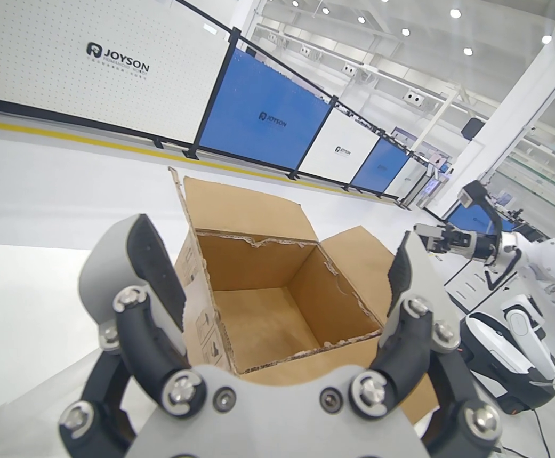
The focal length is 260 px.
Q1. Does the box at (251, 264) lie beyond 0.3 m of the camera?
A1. yes

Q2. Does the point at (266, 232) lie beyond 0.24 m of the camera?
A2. yes

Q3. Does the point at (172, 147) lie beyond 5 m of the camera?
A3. no

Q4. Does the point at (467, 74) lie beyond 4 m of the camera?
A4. yes

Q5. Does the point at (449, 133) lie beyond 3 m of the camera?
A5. yes

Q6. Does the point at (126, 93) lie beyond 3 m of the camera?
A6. no

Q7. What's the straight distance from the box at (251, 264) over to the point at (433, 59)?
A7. 9.78 m

